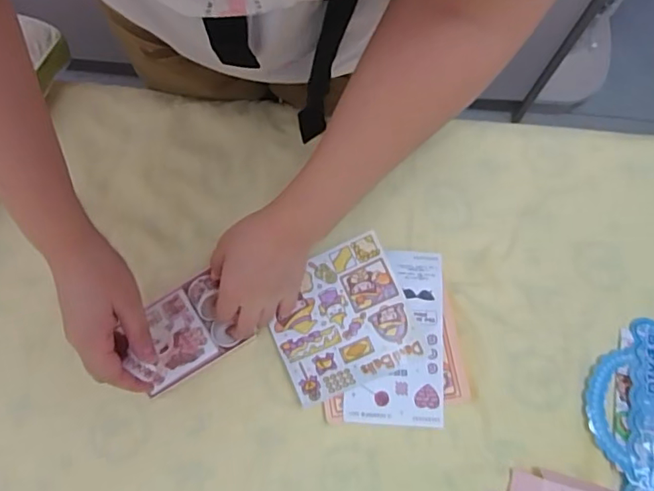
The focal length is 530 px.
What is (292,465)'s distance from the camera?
536 mm

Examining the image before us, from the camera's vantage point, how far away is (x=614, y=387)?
0.54 metres

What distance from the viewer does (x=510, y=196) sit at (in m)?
0.62

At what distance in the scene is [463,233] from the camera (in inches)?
23.74

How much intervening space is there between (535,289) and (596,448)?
0.532ft

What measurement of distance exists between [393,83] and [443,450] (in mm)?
371

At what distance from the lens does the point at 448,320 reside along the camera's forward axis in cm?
55.7

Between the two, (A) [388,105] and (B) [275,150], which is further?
(B) [275,150]

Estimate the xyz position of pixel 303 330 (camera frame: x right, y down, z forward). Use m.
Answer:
(-0.025, 0.087, 0.551)

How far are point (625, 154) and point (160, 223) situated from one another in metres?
0.55

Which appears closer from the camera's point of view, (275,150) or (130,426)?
(130,426)

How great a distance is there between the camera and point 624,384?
54.3 cm

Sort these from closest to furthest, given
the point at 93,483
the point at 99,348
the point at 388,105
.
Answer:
1. the point at 388,105
2. the point at 99,348
3. the point at 93,483

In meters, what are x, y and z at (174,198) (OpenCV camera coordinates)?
(-0.175, -0.055, 0.607)

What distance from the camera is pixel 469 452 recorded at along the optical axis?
533 millimetres

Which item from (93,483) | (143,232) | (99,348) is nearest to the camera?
(99,348)

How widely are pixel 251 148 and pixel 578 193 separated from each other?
389 millimetres

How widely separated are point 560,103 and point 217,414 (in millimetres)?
1107

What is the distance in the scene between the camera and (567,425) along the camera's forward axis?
532mm

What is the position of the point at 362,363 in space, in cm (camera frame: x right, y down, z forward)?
(3.5, 11.8, 53.9)

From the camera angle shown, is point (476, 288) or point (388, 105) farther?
point (476, 288)

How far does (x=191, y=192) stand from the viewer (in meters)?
0.61

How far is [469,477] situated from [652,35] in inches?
56.40
